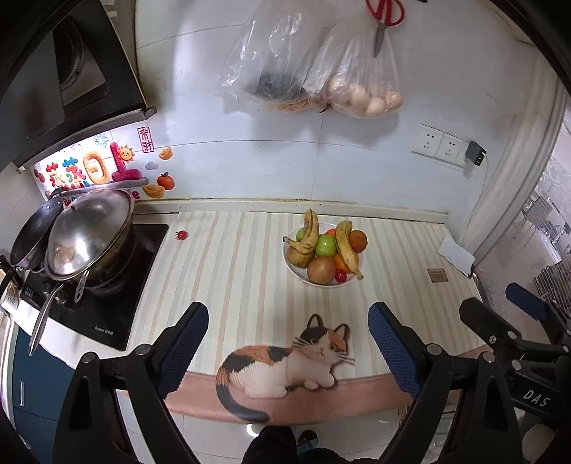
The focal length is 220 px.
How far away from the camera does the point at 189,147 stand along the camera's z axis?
505mm

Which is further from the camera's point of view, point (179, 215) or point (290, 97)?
point (179, 215)

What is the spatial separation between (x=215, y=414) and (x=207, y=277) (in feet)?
1.06

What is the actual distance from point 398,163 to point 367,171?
0.10 m

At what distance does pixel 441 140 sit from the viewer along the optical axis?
1.522ft

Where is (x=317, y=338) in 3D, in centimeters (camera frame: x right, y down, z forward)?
(6.3, 20.2, 42.8)

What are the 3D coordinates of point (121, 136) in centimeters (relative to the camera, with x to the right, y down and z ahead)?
(-48.0, -30.5, 43.9)

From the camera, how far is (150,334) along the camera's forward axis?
39.4 centimetres

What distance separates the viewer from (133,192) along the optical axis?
1.965ft

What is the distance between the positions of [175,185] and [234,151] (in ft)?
0.75

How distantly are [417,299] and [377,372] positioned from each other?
0.760ft

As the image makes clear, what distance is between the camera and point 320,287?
511 millimetres

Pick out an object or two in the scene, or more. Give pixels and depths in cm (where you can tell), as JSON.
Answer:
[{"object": "hanging plastic bags", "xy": [311, 68], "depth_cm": 29.6}, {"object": "lidded wok", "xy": [89, 232]}, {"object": "fruit bowl", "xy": [323, 255], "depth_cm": 48.9}, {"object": "striped counter mat", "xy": [232, 271], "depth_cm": 52.7}]

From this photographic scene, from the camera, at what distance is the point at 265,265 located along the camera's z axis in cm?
54.7

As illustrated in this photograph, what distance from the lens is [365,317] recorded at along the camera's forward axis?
0.46m

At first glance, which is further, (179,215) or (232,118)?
(179,215)

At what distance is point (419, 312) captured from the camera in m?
0.47
